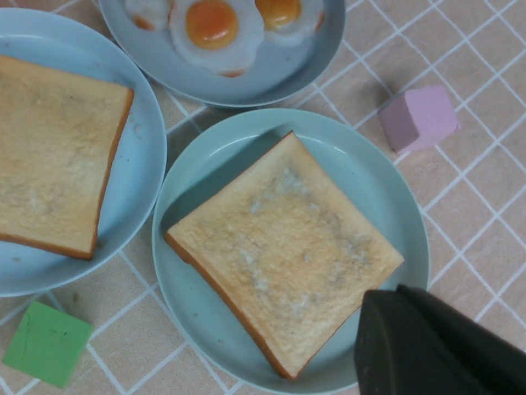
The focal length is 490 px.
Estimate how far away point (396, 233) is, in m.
0.349
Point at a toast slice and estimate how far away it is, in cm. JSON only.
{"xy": [5, 180], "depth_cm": 30.4}
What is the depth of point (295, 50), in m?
0.399
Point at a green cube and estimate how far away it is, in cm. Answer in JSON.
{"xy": [49, 342], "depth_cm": 26.0}
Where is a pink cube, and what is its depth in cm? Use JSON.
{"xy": [419, 119], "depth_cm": 36.5}
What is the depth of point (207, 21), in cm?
37.3
